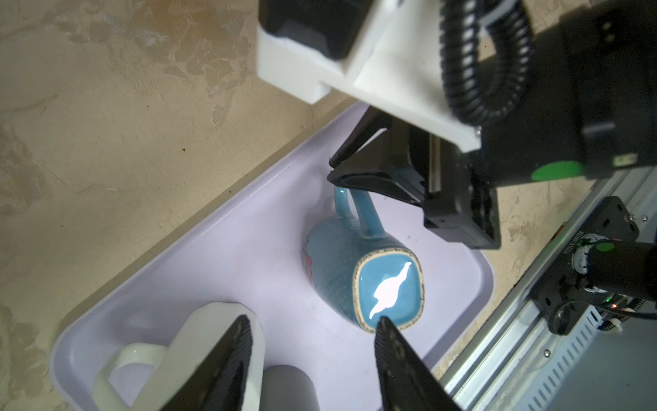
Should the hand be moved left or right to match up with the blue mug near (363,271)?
That's right.
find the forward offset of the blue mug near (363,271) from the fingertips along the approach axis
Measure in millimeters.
I'd say 40 millimeters.
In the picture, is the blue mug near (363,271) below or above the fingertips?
The blue mug near (363,271) appears above the fingertips in the picture.
